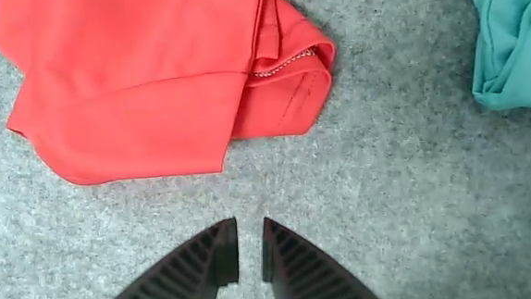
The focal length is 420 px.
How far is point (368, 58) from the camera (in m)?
0.23
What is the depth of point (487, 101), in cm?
21.6
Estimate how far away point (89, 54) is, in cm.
22.8
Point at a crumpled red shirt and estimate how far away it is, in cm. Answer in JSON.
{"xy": [144, 57], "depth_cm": 23.0}
